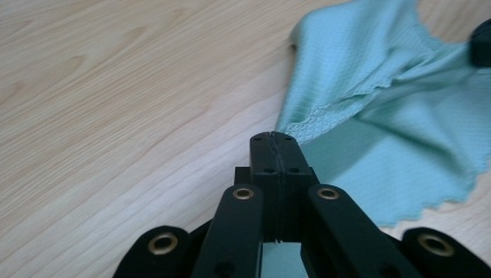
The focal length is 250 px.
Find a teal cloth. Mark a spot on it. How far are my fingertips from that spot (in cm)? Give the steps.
Where the fingertips would meet: at (267, 155), depth ≈ 11.4 cm
Teal cloth: at (386, 115), depth ≈ 14.3 cm
Ahead = object depth − fingertip depth = 14.3 − 11.4 = 2.9 cm
Right of the fingertips ≈ 7.0 cm
Down from the fingertips ≈ -2.1 cm
Distance = √(ahead² + right² + down²) = √(2.9² + 7.0² + (-2.1)²) = 7.9 cm
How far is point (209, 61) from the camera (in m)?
0.181
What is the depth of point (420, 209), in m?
0.122
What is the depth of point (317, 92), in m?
0.157
